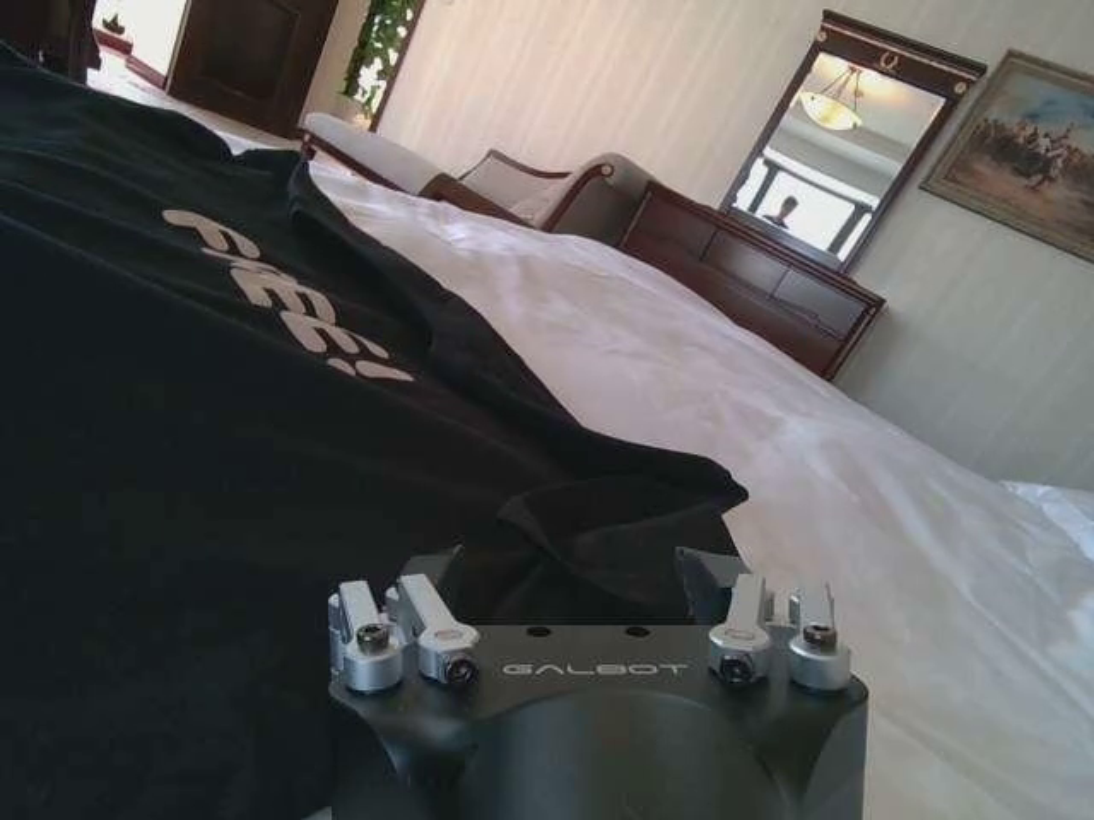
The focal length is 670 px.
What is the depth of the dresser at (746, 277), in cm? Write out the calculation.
Real span ≈ 113.5 cm
Endpoints: (636, 214), (858, 341)
Span in the image = √((858 - 636)² + (341 - 214)²) = 256 px
Depth = focal length · real span / span in the image = 670 · 113.5 / 256 = 297.1 cm
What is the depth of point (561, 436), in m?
0.366
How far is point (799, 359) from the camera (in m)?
2.852
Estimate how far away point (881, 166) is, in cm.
302.8
